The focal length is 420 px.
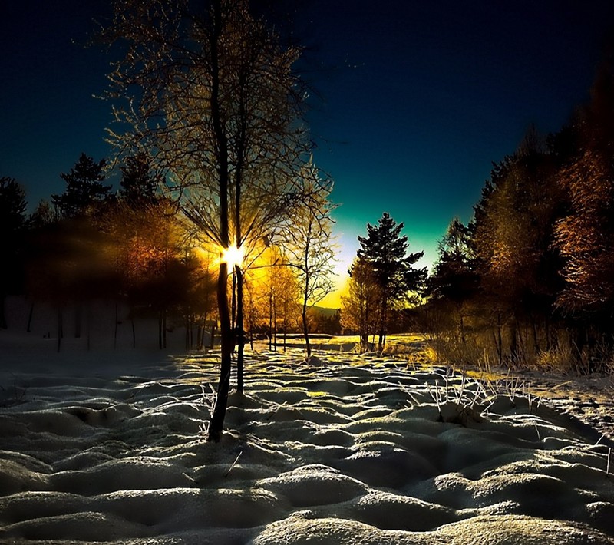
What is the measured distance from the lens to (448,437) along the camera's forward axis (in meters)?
3.90

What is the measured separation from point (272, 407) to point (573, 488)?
3245 mm

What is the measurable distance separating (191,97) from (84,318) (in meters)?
31.4

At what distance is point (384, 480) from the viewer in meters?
3.06

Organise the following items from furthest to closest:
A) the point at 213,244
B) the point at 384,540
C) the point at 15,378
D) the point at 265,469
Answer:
the point at 15,378, the point at 213,244, the point at 265,469, the point at 384,540

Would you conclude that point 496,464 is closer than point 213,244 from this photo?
Yes

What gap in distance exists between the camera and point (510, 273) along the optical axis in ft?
48.0

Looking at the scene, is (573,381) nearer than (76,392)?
No

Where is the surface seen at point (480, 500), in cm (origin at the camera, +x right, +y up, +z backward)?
(107, -141, -256)

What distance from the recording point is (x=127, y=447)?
364 centimetres

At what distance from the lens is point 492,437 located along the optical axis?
153 inches

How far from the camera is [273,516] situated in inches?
91.7

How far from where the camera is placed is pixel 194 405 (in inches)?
195

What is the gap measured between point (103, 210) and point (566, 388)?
25.7 m

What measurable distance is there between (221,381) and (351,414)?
6.36ft

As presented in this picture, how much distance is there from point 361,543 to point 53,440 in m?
3.13

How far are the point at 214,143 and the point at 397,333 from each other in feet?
146

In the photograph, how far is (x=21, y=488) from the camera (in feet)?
8.57

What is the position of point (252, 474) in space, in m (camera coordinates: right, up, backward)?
(-0.39, -1.46, -3.00)

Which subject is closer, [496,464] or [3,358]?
[496,464]

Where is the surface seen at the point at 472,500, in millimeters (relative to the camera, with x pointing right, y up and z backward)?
(1031, -1418, -2594)

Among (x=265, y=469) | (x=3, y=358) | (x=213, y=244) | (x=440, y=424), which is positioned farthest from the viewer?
(x=3, y=358)

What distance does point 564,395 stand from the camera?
6.24 metres
